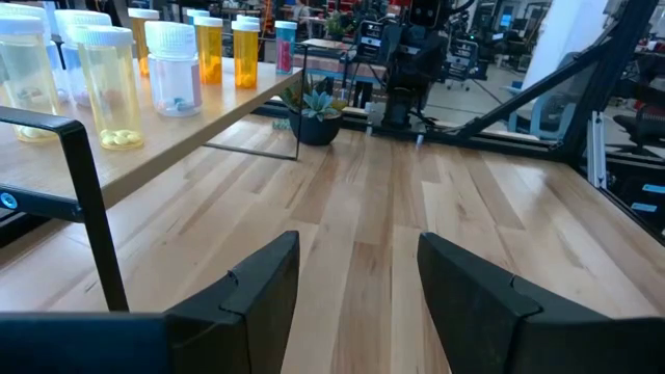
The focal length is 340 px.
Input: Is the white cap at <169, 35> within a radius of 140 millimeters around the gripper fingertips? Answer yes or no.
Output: No.
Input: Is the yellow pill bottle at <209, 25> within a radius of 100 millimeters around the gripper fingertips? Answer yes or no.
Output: No.
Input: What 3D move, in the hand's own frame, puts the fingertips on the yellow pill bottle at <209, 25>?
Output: Left: 132 millimeters, then up: 94 millimeters, then forward: 258 millimeters.
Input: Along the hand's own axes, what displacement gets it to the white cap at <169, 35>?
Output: Left: 120 millimeters, then up: 76 millimeters, then forward: 145 millimeters.
